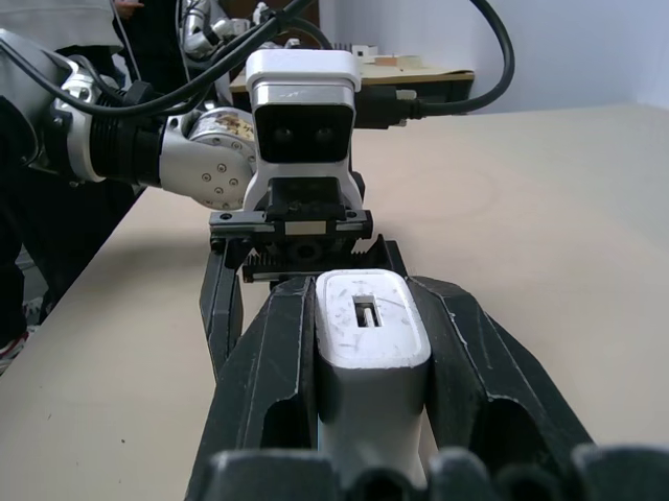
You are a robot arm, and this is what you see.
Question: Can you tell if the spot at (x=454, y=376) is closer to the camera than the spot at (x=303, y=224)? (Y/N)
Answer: Y.

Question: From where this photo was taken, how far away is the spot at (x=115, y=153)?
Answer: Estimated at 252 mm.

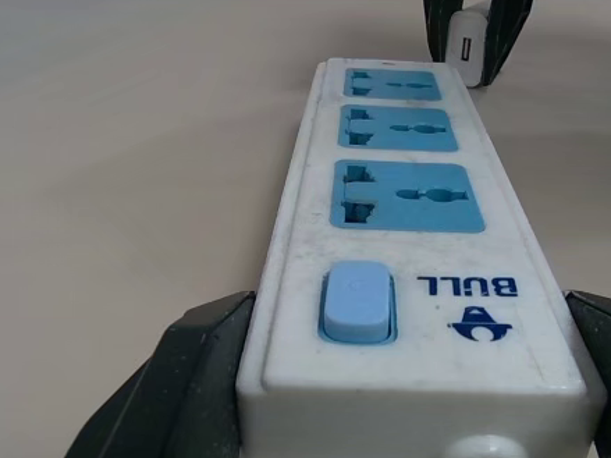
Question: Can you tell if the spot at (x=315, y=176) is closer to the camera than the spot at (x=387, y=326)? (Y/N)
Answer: N.

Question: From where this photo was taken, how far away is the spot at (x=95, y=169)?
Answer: Estimated at 207 mm.

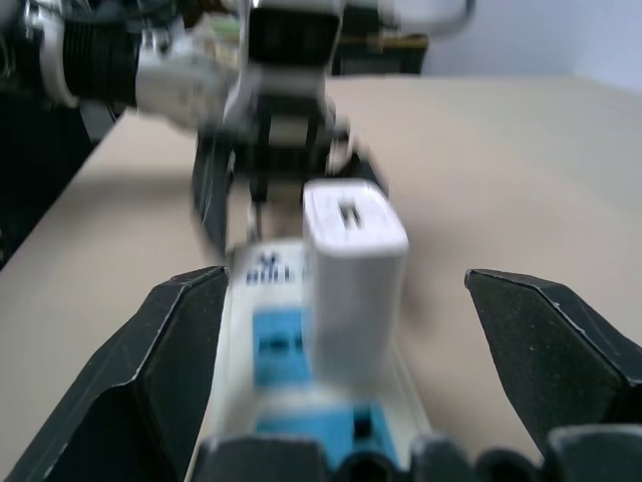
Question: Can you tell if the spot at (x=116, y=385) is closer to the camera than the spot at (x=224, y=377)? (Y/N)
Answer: Y.

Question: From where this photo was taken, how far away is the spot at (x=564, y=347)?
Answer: Estimated at 67 mm.

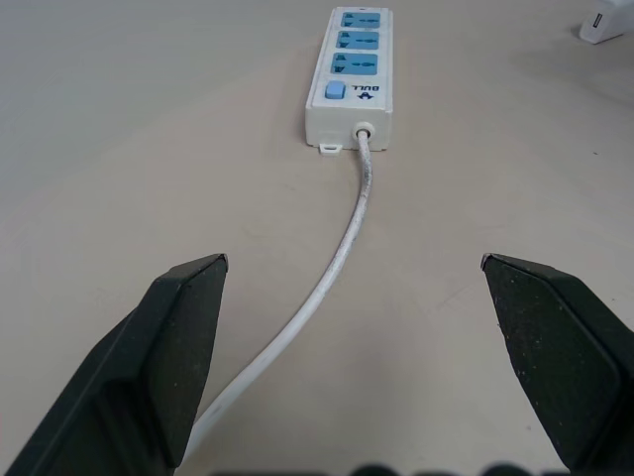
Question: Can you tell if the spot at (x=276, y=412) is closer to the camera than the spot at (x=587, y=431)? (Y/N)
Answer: N.

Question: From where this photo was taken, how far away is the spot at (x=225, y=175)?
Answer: Estimated at 257 mm.

